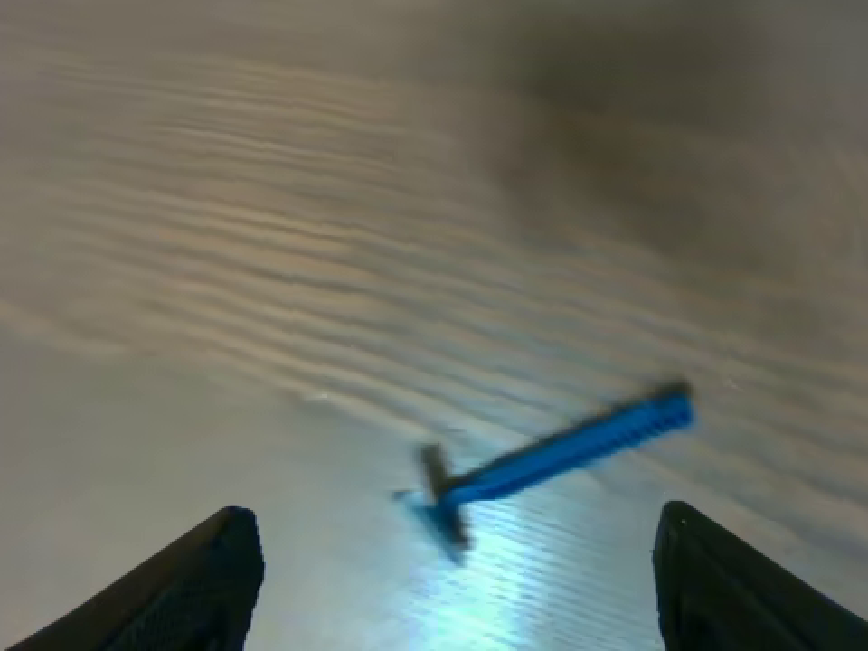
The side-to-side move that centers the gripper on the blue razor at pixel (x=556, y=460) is 45 millimetres to the right.
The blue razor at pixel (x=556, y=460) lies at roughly 231 millimetres from the camera.
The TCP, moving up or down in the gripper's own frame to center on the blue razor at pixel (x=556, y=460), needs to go 77 millimetres down.
